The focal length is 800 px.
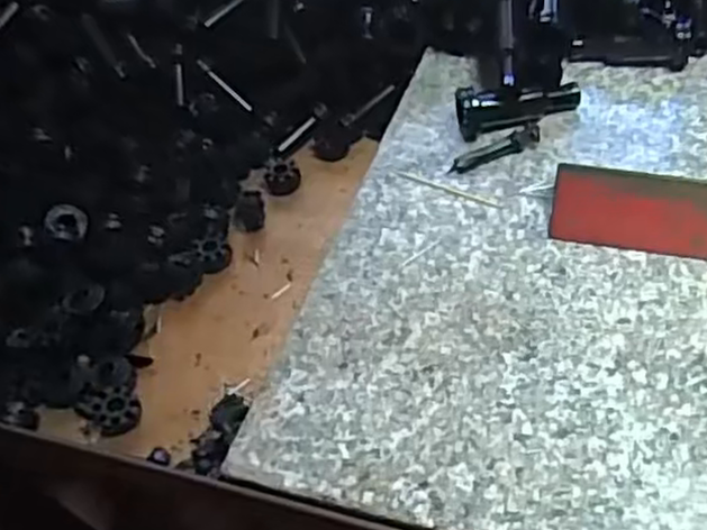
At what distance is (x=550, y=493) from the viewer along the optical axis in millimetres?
304

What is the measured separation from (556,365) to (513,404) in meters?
0.027

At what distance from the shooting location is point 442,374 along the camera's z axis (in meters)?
0.345

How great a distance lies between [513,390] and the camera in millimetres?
334

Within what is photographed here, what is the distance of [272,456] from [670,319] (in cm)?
18.2

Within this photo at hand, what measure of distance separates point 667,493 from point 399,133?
23.9 centimetres

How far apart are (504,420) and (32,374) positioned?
0.222 metres

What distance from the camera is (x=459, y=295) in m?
0.370

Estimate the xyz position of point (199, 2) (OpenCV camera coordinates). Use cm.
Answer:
(-8.1, -14.5, 47.6)

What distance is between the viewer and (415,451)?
32.6 centimetres

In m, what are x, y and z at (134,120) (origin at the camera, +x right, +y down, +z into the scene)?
(-0.110, -0.075, 0.452)

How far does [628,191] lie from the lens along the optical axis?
36.6 centimetres

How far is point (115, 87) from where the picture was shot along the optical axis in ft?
1.494

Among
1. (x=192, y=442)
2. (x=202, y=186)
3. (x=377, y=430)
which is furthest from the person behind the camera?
(x=202, y=186)

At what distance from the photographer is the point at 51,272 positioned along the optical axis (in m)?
0.421

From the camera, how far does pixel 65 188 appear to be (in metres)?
0.439

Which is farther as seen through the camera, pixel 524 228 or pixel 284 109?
pixel 284 109

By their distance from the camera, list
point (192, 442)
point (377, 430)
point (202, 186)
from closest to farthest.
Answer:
1. point (377, 430)
2. point (192, 442)
3. point (202, 186)

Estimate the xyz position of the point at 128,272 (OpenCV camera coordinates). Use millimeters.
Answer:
(-108, 5, 429)

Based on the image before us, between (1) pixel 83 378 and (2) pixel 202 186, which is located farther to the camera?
(2) pixel 202 186

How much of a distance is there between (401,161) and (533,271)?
10.0cm

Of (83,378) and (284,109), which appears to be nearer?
(83,378)

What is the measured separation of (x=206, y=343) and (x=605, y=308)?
0.194 metres
